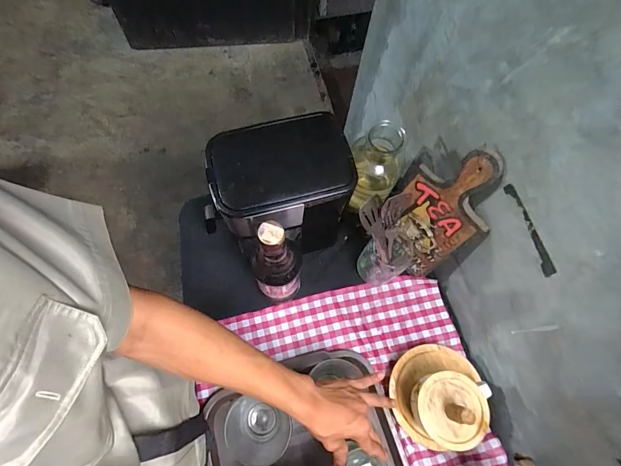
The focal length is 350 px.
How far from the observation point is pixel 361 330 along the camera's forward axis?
25.59 inches

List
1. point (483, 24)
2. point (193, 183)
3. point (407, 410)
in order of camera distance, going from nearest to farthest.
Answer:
1. point (483, 24)
2. point (407, 410)
3. point (193, 183)

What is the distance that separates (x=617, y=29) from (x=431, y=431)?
1.684 ft

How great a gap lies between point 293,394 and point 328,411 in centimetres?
5.8

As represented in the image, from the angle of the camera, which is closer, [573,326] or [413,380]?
[573,326]

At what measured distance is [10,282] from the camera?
22.3cm

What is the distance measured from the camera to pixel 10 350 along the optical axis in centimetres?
21.9

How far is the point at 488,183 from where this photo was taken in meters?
0.489

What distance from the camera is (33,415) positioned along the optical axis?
9.22 inches

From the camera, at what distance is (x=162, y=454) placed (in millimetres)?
395

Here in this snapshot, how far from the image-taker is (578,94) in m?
0.354

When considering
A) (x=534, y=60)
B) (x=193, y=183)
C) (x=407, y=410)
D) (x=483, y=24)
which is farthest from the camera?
(x=193, y=183)

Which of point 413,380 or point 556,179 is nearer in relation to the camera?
point 556,179

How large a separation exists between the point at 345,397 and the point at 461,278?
306mm

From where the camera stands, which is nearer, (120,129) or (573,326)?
(573,326)

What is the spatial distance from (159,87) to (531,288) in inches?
61.98

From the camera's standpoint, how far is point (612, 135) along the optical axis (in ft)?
1.092

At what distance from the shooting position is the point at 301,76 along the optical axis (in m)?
1.609

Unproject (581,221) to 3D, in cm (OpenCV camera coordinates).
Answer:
(28.5, -1.3, 38.3)

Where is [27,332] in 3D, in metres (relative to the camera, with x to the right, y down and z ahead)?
(-0.190, 0.067, 0.230)

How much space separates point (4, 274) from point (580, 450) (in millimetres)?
635

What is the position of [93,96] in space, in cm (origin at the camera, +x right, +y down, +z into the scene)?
(-91.5, -57.3, 142.2)

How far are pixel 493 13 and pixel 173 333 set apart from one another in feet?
1.703
